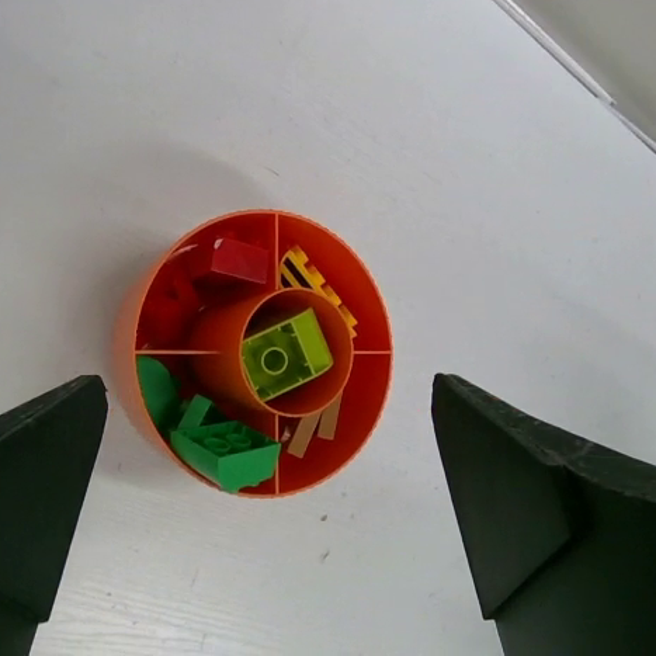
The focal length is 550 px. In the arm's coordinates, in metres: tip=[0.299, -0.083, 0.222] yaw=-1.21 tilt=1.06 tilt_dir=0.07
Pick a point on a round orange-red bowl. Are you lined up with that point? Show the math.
Round orange-red bowl: pixel (367, 403)
Where the gripper would land if lowered straight down: (143, 385)
Gap right in the image: about 0.124 m
Gap up in the image: about -0.011 m
Image right, in the arm's axes = (cos(yaw), sin(yaw)) = (cos(-1.21), sin(-1.21)) = (0.353, -0.936)
Image up, in the arm's axes = (-sin(yaw), cos(yaw)) = (0.936, 0.353)
Move = gap right * image right + gap up * image up = 0.124 * (0.353, -0.936) + (-0.011) * (0.936, 0.353) = (0.033, -0.120) m
Target = tip + move = (0.299, -0.083) + (0.033, -0.120) = (0.332, -0.203) m
Length of the move = sqrt(0.033^2 + (-0.120)^2) = 0.124 m
Lined up (within 0.02 m)? 0.124 >= 0.02, so no
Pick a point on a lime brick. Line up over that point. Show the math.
Lime brick: pixel (285, 356)
Where the gripper would land if lowered straight down: (143, 385)
Gap right in the image: about 0.057 m
Gap up in the image: about 0.014 m
Image right, in the arm's axes = (cos(yaw), sin(yaw)) = (cos(-1.21), sin(-1.21)) = (0.353, -0.936)
Image up, in the arm's axes = (-sin(yaw), cos(yaw)) = (0.936, 0.353)
Move = gap right * image right + gap up * image up = 0.057 * (0.353, -0.936) + 0.014 * (0.936, 0.353) = (0.033, -0.048) m
Target = tip + move = (0.299, -0.083) + (0.033, -0.048) = (0.332, -0.131) m
Length of the move = sqrt(0.033^2 + (-0.048)^2) = 0.058 m
Lined up before the move (within 0.02 m)? 0.058 >= 0.02, so no
